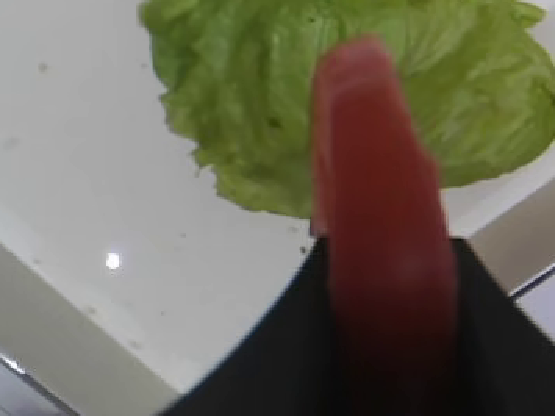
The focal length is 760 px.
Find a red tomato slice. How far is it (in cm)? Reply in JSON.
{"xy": [372, 136], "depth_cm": 10.4}
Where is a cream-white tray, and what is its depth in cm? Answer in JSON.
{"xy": [11, 91], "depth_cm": 20.8}
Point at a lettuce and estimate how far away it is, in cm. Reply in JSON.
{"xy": [480, 75], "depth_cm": 18.3}
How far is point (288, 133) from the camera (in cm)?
18.2
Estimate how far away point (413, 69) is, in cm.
19.0
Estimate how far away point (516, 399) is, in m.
0.072
